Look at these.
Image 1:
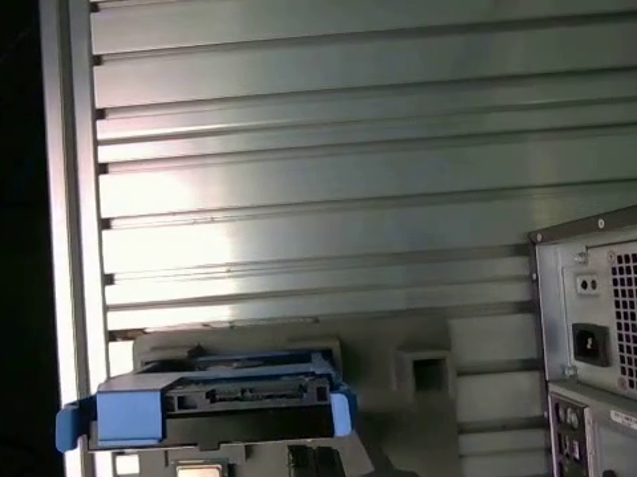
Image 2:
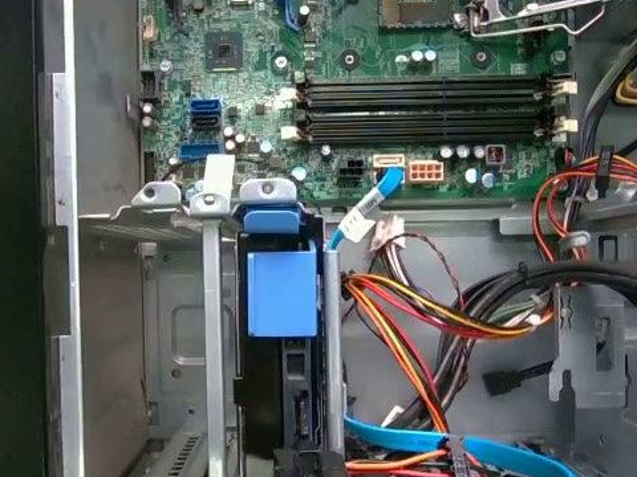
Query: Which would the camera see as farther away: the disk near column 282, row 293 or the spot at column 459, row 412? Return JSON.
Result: {"answer": "spot at column 459, row 412"}
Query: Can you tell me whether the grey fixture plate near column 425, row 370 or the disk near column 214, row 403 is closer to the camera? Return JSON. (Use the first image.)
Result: {"answer": "disk"}
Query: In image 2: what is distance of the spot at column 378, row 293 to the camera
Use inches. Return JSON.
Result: {"answer_in": 9.7}
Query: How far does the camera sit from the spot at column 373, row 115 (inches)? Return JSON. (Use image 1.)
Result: {"answer_in": 15.0}
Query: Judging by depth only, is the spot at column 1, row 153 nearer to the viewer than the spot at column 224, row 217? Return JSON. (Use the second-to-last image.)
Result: {"answer": false}
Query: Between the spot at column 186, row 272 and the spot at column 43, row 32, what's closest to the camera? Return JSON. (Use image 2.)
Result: {"answer": "spot at column 43, row 32"}
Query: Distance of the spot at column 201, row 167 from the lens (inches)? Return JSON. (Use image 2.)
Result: {"answer_in": 11.8}
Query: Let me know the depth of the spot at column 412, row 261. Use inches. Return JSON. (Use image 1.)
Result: {"answer_in": 14.6}
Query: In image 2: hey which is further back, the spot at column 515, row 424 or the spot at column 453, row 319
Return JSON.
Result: {"answer": "spot at column 515, row 424"}
